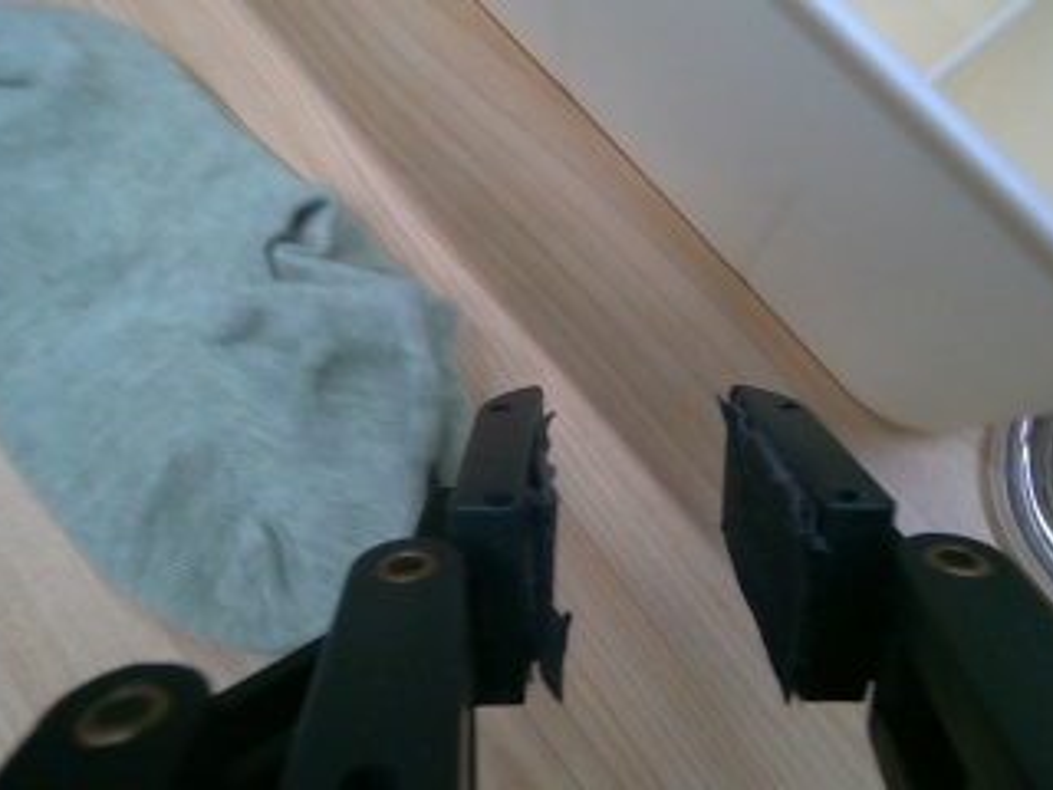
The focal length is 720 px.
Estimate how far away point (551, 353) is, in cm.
15.2
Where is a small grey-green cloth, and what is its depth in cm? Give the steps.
Pixel: (185, 337)
Edges: (3, 447), (279, 163)
Size in the image = √((279 − 3)² + (447 − 163)²) = 396 px
Physical size ≈ 8.2 cm
Distance = focal length × physical size / size in the image = 720 × 8.2 / 396 = 14.9 cm
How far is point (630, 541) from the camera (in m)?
0.145
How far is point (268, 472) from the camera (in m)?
0.146
